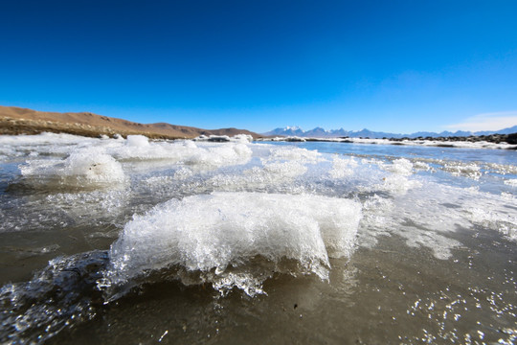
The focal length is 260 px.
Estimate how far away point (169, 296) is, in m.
0.336
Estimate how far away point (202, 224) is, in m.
0.409
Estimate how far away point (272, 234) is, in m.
0.416
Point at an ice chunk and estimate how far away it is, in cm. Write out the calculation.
Pixel: (236, 237)
Edges: (111, 248), (356, 227)
Span in the image = √((356 − 111)² + (248 − 227)²) = 246 px
Real span ≈ 38.0 cm
Distance from the camera = focal length × real span ÷ span in the image = 260 × 38.0 ÷ 246 = 40.2 cm
